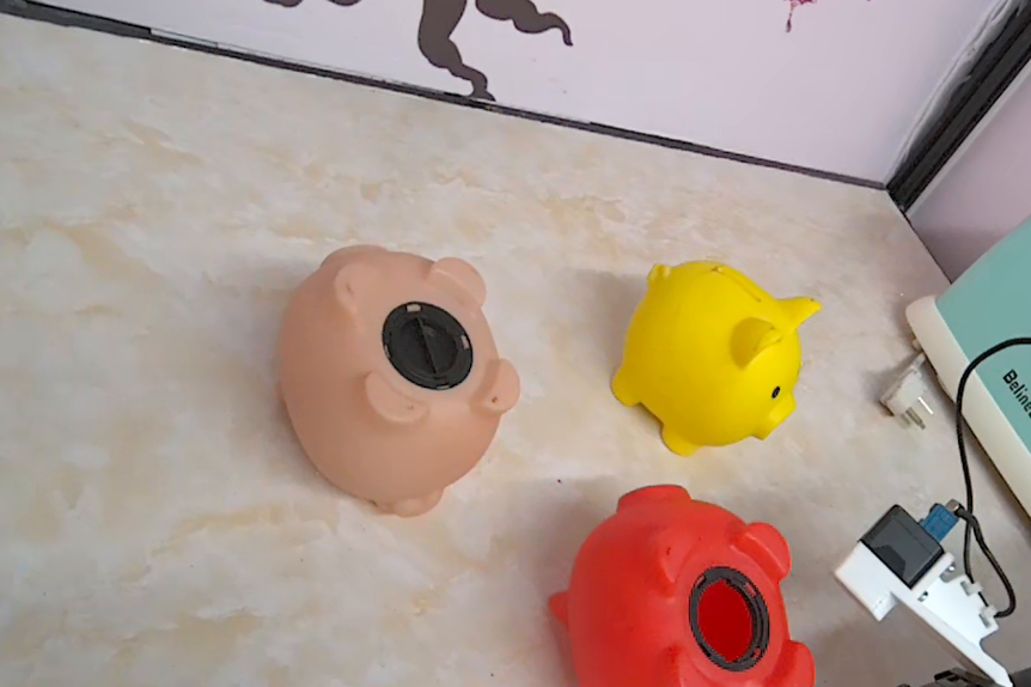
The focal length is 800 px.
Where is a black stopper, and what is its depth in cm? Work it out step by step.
Position in the image: (427, 346)
Opposite edges: (382, 332), (472, 359)
Span in pixels = √((472 − 382)² + (359 − 332)²) = 94 px
True span ≈ 4.2 cm
Distance from the camera = focal length × true span / span in pixels = 800 × 4.2 / 94 = 35.7 cm
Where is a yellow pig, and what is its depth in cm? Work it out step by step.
Position in the image: (700, 351)
Opposite edges: (687, 455), (739, 272)
Span in pixels = √((739 − 687)² + (455 − 272)²) = 190 px
True span ≈ 11.4 cm
Distance from the camera = focal length × true span / span in pixels = 800 × 11.4 / 190 = 48.0 cm
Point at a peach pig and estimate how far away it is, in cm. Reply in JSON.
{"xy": [352, 427], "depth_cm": 35.7}
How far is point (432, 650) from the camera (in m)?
0.388
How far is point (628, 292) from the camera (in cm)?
61.0
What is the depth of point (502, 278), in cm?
56.2
